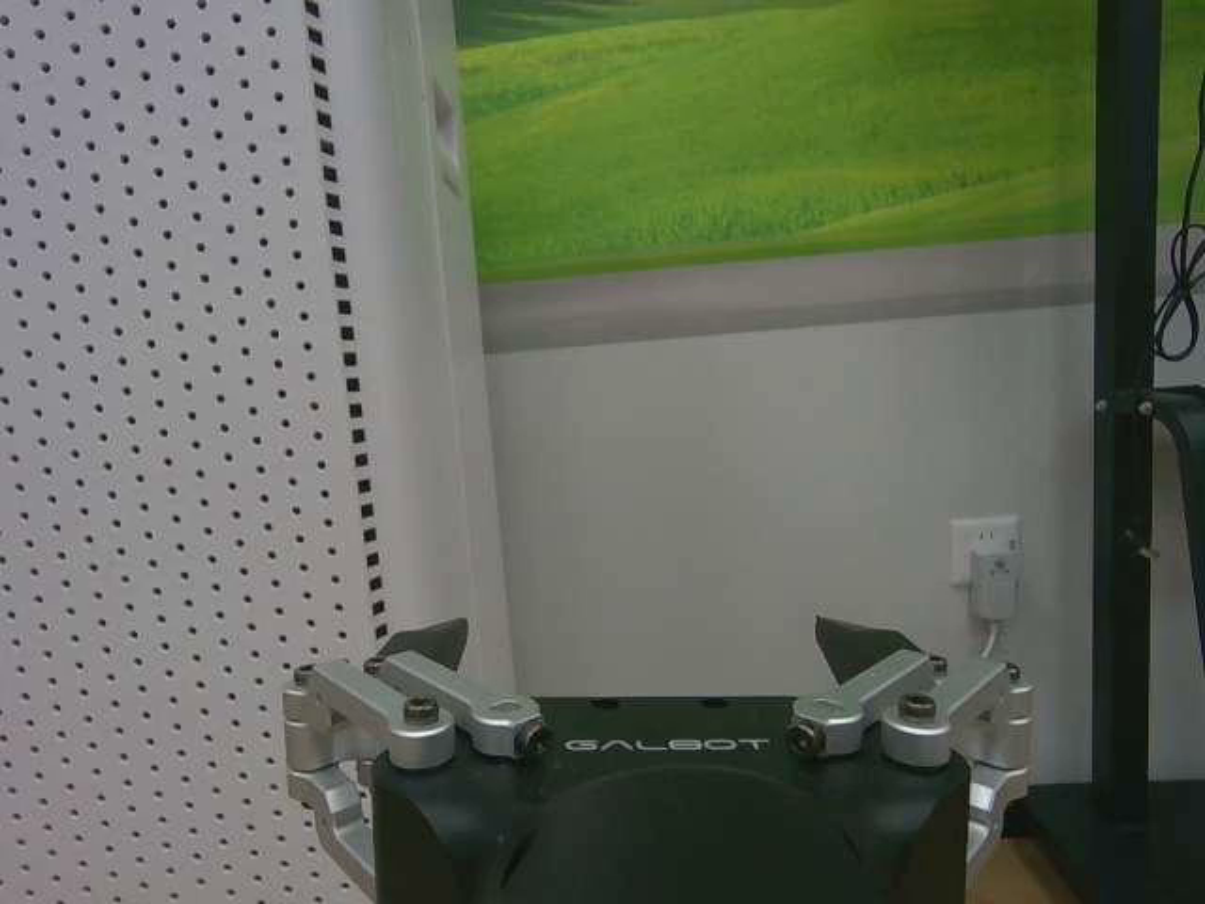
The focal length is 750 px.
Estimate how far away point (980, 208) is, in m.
0.890
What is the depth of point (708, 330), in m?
0.921
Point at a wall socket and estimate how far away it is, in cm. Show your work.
Position in the image: (972, 535)
Endpoints: (951, 552), (1021, 547)
Size in pixels = √((1021 - 951)² + (552 - 547)²) = 70 px
Actual size ≈ 8.5 cm
Distance from the camera = focal length · actual size / size in pixels = 750 · 8.5 / 70 = 91.1 cm
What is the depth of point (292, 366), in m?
0.400
